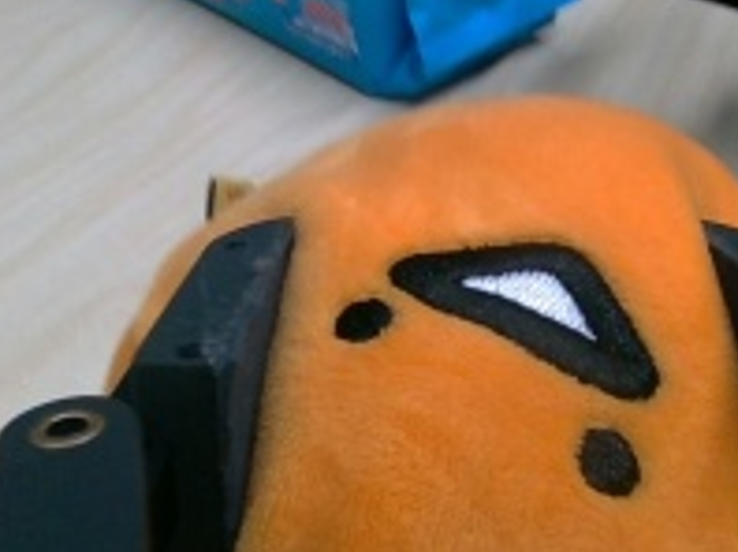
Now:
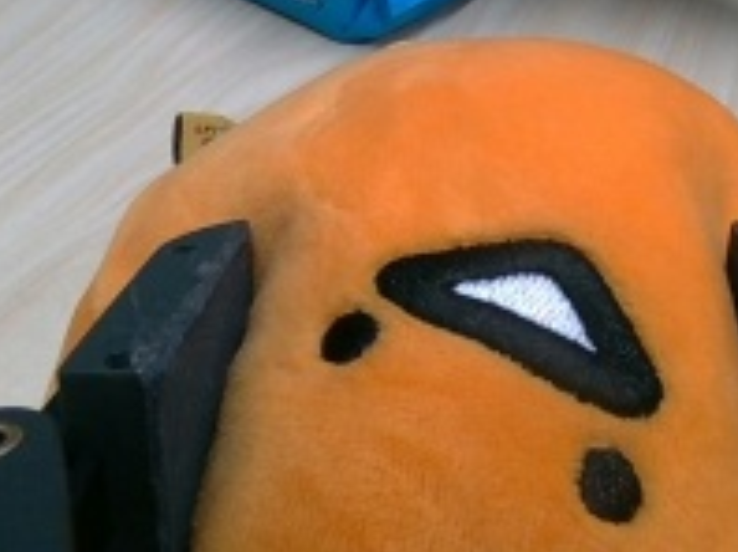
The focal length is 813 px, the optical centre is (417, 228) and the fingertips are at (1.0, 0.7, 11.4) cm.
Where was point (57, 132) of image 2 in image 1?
[94, 174]
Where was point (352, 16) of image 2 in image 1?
[385, 73]
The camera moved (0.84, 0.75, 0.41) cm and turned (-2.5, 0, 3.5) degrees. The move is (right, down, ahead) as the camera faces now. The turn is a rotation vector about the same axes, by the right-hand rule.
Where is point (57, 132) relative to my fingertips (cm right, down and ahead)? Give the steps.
Match in image 1: (94, 174)
Lens distortion: small
With the camera's turn undone = (94, 174) rotated by (2.5, 0, -3.5) degrees = (89, 158)
Parallax in x = 89 - 57 = 32 px
Pixels from centre = 89 - 417 = -328 px
Depth = (focal length × move right - pixels from centre × move ahead) / parallax = (813 × 0.84 - (-328) × 0.41) / 32 = (682.92 - (-134.48)) / 32 = 817.4 / 32 = 25.5 cm
Right of the camera = (x - centre x) × depth / focal length = (57 - 417) × 25.5 / 813 = -11.3 cm
Down from the camera = (y - centre y) × depth / focal length = (132 - 228) × 25.5 / 813 = -3.0 cm
From the fingertips = (right, down, depth) - fingertips = (-11.3, -3.0, 25.5) - (1.0, 0.7, 11.4) = (-12.3, -3.7, 14.1) cm
Is that point where the fingertips would close? no
